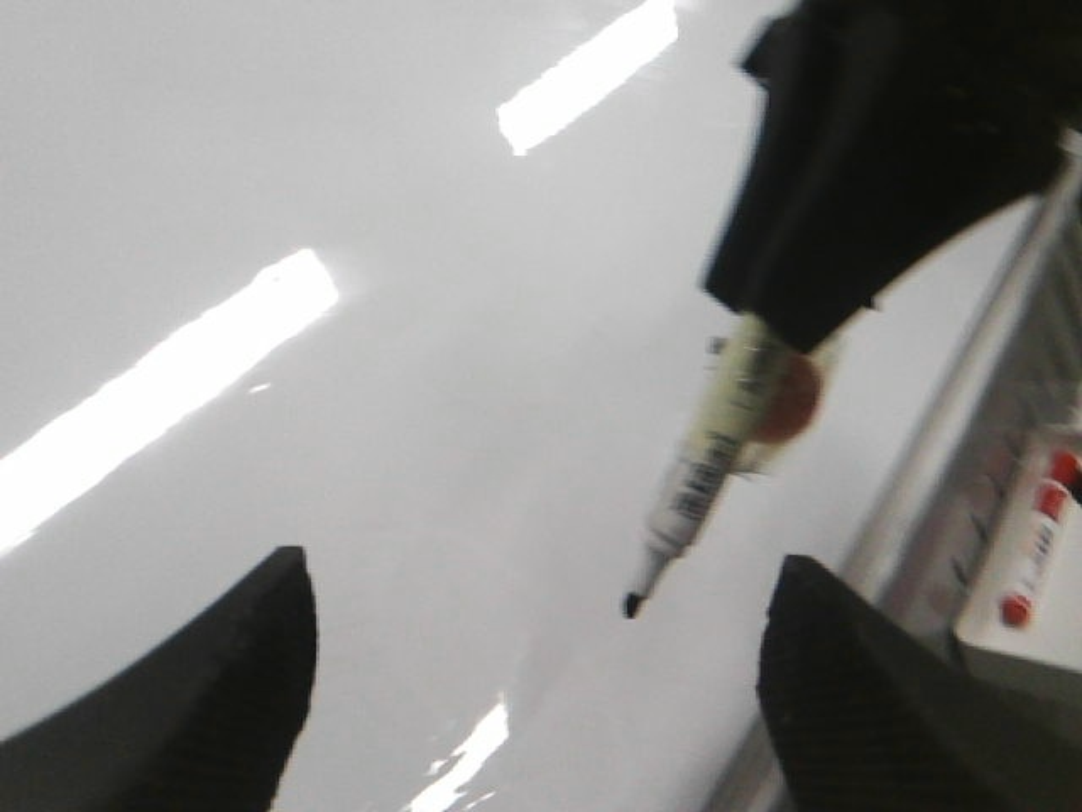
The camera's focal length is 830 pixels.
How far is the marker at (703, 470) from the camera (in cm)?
20.8
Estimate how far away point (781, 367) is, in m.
0.201
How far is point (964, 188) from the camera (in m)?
0.184
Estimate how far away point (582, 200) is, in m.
0.411
